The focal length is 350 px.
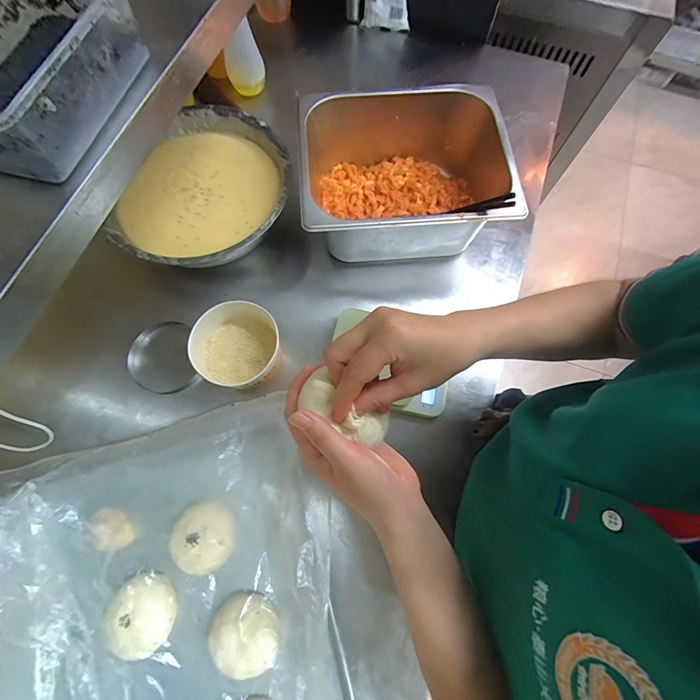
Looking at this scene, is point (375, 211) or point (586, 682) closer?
point (586, 682)

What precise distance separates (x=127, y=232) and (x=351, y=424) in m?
0.548

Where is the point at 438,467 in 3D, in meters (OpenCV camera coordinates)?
(0.141, 0.187, 0.560)

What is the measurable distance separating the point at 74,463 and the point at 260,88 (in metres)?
0.806

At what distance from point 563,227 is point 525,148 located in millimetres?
963

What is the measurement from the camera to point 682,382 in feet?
0.690

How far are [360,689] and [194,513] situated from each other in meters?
0.311

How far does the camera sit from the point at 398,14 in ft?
2.680

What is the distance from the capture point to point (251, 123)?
2.059ft

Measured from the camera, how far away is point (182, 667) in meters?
0.440

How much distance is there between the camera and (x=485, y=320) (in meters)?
0.296

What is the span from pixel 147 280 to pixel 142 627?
1.772 ft

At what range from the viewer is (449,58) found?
2.692 ft

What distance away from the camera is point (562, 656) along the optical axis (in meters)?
0.189

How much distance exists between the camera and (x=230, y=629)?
437 millimetres

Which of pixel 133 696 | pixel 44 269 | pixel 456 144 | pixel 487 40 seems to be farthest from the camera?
pixel 487 40

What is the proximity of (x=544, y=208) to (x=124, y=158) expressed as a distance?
1632mm

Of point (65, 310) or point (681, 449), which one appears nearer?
point (681, 449)

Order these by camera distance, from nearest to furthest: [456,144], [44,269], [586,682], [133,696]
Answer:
[586,682] → [133,696] → [44,269] → [456,144]

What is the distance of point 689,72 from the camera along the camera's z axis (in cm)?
171.5

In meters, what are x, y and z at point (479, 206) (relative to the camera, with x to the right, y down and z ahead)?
(0.184, -0.204, 0.499)

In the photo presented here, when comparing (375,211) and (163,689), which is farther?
(375,211)

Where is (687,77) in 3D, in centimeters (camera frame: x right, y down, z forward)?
(167.2, -134.7, 174.1)
